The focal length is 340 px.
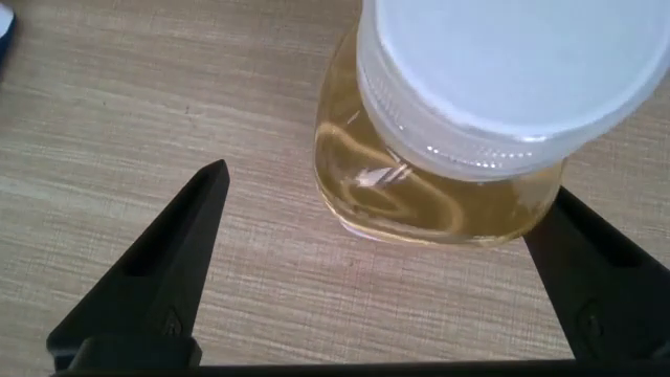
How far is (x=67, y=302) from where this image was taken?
8.29 inches

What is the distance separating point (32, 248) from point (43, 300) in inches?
1.33

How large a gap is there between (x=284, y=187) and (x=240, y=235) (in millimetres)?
40

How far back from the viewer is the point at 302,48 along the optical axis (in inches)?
9.22

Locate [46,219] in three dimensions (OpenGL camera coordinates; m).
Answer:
(-0.187, -0.022, -0.221)

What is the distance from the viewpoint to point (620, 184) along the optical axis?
20.8 centimetres

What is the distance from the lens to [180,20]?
244 mm

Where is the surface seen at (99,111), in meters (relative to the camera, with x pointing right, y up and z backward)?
(-0.161, 0.052, -0.234)

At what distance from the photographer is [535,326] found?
0.197m

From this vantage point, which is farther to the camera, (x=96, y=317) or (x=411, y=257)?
(x=411, y=257)

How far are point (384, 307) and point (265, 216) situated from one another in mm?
91

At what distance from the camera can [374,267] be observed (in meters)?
0.206

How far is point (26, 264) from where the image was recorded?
0.710 feet

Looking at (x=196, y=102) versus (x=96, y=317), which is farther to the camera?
(x=196, y=102)

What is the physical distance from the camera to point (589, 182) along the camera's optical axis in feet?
0.685

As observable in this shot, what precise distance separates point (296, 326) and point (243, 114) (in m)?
0.138
